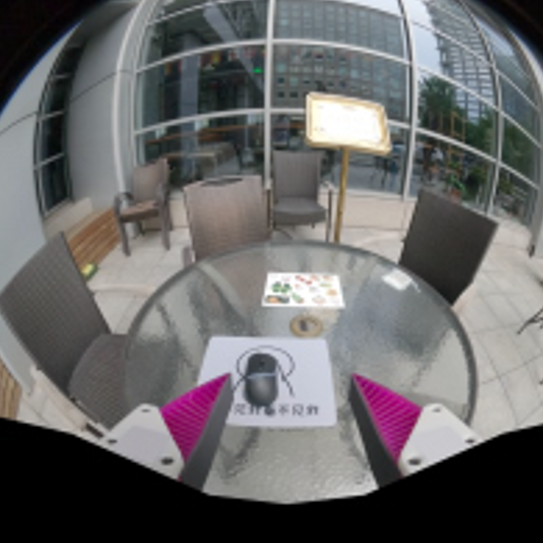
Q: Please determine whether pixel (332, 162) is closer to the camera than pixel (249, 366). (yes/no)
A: No
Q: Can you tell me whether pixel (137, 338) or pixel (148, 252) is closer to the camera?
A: Pixel (137, 338)
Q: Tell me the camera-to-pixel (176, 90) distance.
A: Approx. 2.39 m
